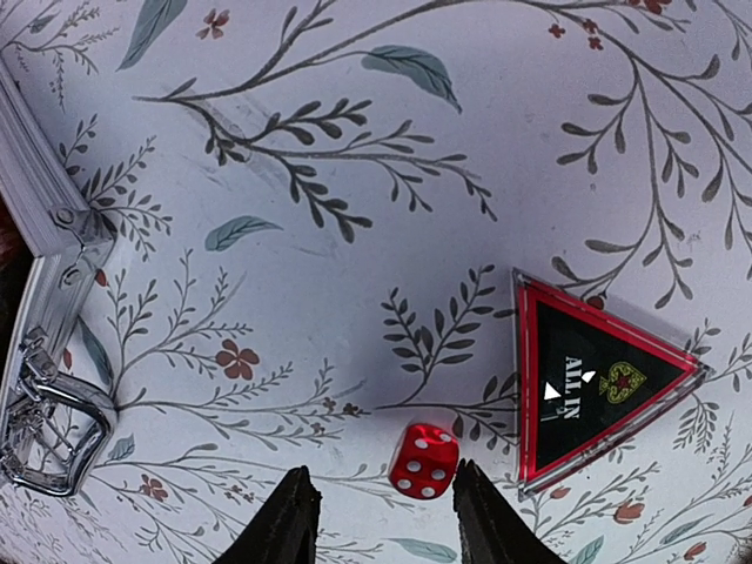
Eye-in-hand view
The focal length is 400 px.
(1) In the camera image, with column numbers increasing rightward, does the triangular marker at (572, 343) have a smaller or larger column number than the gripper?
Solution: larger
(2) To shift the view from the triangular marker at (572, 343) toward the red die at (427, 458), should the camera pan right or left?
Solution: left
